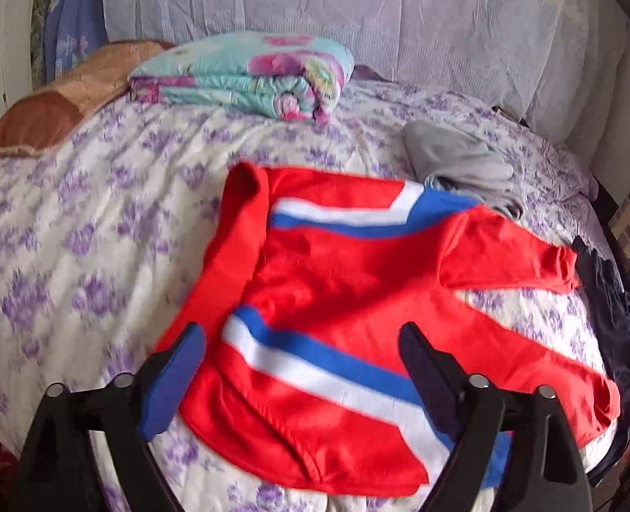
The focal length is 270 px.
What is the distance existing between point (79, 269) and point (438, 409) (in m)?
0.279

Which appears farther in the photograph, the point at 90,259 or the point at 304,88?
the point at 304,88

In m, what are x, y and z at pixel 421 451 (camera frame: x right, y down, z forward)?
(0.083, 0.148, 0.154)

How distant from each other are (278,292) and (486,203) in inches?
15.59

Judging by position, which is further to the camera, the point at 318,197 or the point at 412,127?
the point at 412,127

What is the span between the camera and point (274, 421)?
0.140 metres

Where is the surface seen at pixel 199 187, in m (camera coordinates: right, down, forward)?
(-0.130, -0.078, 0.281)

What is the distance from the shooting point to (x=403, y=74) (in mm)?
657

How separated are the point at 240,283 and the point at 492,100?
0.885 m

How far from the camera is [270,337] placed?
0.179m

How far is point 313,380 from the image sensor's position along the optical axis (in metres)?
0.169

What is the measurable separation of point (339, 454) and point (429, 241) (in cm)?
22.7

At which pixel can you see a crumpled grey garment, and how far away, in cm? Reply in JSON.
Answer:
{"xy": [457, 160], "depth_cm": 36.6}

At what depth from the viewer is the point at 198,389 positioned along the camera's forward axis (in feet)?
0.453

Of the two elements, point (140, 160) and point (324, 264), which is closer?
point (324, 264)

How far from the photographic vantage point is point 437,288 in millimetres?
228

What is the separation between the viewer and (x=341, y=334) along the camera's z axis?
0.622 ft

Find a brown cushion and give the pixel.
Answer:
(62,107)

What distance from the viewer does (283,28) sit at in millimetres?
586
